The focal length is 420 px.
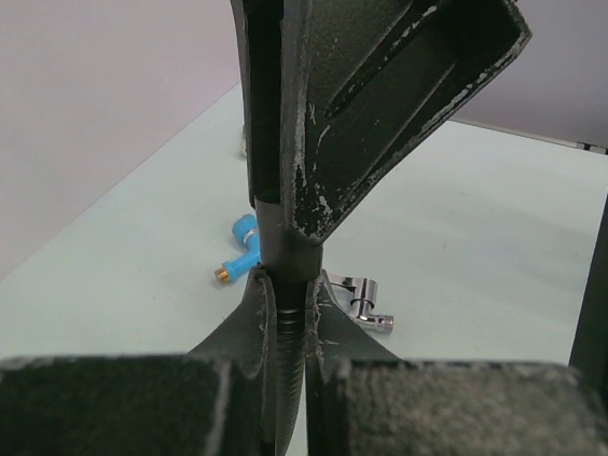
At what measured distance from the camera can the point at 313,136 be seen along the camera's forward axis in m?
0.116

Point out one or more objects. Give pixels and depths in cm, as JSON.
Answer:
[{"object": "black flexible hose", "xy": [291, 325], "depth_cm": 13.9}]

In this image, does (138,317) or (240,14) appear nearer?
(240,14)

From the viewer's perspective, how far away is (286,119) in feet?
0.372

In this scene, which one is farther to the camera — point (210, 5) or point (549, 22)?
point (210, 5)

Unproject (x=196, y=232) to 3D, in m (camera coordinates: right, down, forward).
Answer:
(-0.160, 0.006, 0.626)

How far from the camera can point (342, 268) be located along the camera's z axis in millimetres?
550

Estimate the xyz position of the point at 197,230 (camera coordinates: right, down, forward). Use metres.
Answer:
(-0.159, 0.003, 0.629)

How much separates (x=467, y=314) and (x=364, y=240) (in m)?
0.161

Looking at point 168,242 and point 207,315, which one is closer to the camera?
point 207,315

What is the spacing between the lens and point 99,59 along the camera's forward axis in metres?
0.624

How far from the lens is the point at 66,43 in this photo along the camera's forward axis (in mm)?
576

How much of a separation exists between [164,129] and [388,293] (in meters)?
0.513

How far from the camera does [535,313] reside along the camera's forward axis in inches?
18.77

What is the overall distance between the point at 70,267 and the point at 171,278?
16.5 cm

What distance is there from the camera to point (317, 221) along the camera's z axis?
0.403 feet

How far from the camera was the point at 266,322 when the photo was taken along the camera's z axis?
9.9 cm

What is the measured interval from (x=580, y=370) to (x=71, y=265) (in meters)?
0.657
